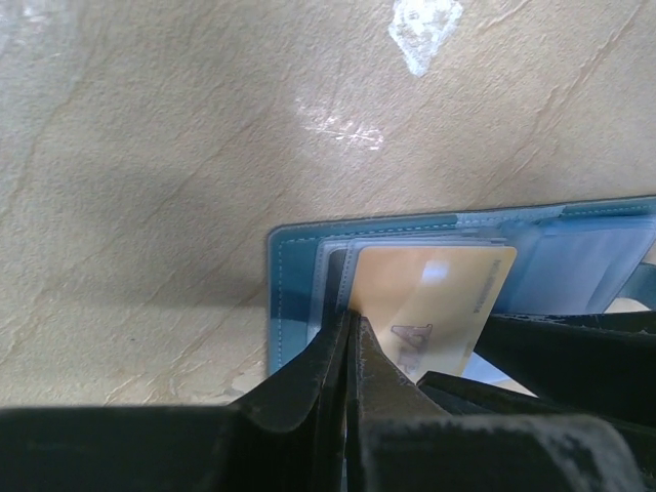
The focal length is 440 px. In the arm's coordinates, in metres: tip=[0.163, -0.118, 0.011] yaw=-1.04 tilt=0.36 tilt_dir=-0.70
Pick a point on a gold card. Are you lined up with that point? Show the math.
Gold card: at (425, 287)
Where the gripper would land: (343, 305)
Offset right in the picture ≈ 0.027 m
Offset up in the picture ≈ 0.010 m
Picture right, in the arm's axes = (cos(yaw), sin(yaw)) = (cos(-1.04), sin(-1.04)) = (0.506, -0.862)
Picture up, in the arm's axes = (-sin(yaw), cos(yaw)) = (0.862, 0.506)
Move = offset right * picture right + offset up * picture up = 0.027 * (0.506, -0.862) + 0.010 * (0.862, 0.506) = (0.022, -0.018) m
Target = tip + move = (0.163, -0.118) + (0.022, -0.018) = (0.185, -0.136) m
Distance to move = sqrt(0.022^2 + (-0.018)^2) = 0.028 m
Lined up (within 0.02 m)? 0.028 >= 0.02, so no
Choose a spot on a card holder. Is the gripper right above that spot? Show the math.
Card holder: at (543, 230)
Where the gripper would land: (343, 305)
Offset right in the picture ≈ 0.072 m
Offset up in the picture ≈ 0.020 m
Picture right, in the arm's axes = (cos(yaw), sin(yaw)) = (cos(-1.04), sin(-1.04)) = (0.506, -0.862)
Picture up, in the arm's axes = (-sin(yaw), cos(yaw)) = (0.862, 0.506)
Move = offset right * picture right + offset up * picture up = 0.072 * (0.506, -0.862) + 0.020 * (0.862, 0.506) = (0.054, -0.052) m
Target = tip + move = (0.163, -0.118) + (0.054, -0.052) = (0.217, -0.170) m
Distance to move = sqrt(0.054^2 + (-0.052)^2) = 0.075 m
Lined up (within 0.02 m)? 0.075 >= 0.02, so no
